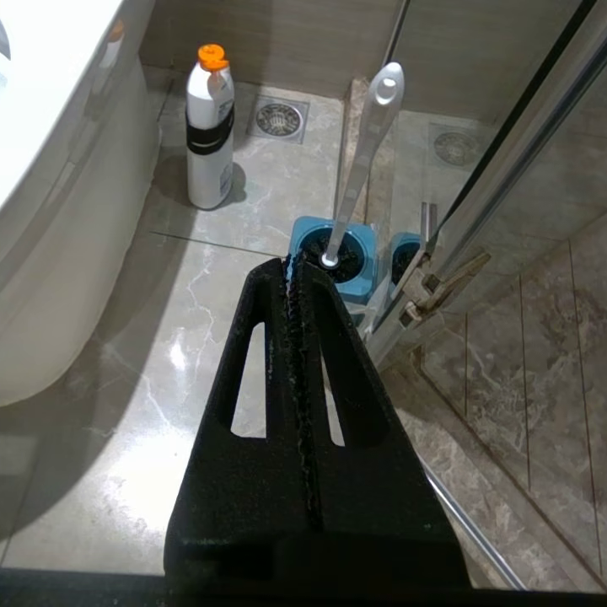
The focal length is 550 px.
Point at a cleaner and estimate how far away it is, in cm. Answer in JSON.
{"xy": [209, 91], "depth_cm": 65.3}
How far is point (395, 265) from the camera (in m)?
0.531
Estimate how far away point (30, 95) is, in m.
0.424
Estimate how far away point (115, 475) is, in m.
0.672
